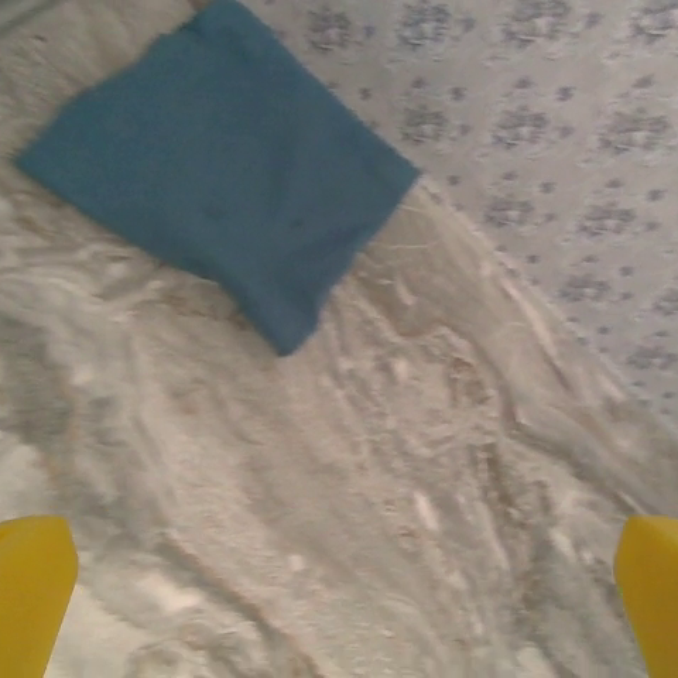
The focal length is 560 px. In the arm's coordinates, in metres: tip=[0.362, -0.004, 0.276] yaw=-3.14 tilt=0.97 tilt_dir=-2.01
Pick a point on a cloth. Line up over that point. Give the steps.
Cloth: pixel (213, 154)
Spot straight below the gripper: (93, 561)
Offset right in the picture ≈ 0.030 m
Offset up in the picture ≈ 0.260 m
Picture right, in the arm's axes = (cos(yaw), sin(yaw)) = (cos(-3.14), sin(-3.14)) = (-1.000, -0.002)
Picture up, in the arm's axes = (-sin(yaw), cos(yaw)) = (0.002, -1.000)
Move = offset right × picture right + offset up × picture up = 0.030 × (-1.000, -0.002) + 0.260 × (0.002, -1.000) = (-0.029, -0.260) m
New position = tip + move = (0.362, -0.004) + (-0.029, -0.260) = (0.333, -0.264) m
Length of the move = √((-0.029)² + (-0.260)²) = 0.262 m
Lined up to begin with (within 0.02 m)? 0.262 ≥ 0.02, so no
